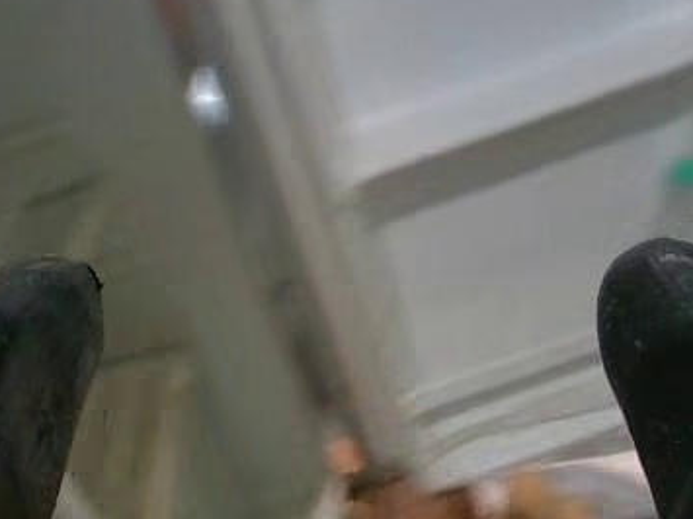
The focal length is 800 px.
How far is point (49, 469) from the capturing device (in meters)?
0.083

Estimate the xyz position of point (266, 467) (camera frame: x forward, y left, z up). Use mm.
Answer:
(784, 81, -209)

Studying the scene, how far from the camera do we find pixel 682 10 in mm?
552

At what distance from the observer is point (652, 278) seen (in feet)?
0.300

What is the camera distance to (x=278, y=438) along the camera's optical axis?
76.2 cm

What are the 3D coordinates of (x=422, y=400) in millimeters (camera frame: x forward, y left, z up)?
(739, -69, -132)

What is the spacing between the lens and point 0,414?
0.070 m

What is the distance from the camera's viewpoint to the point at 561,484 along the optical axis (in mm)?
1021

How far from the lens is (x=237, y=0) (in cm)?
47.9

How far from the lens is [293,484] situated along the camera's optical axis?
793mm

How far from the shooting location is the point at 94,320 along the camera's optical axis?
0.100 metres
